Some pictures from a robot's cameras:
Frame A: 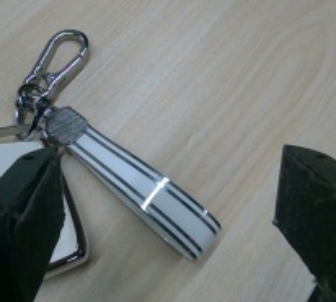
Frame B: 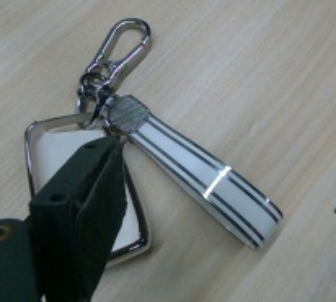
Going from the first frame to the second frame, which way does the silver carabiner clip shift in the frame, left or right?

right

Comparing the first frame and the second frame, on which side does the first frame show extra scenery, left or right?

right

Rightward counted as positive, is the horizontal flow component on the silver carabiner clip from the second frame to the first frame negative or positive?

negative

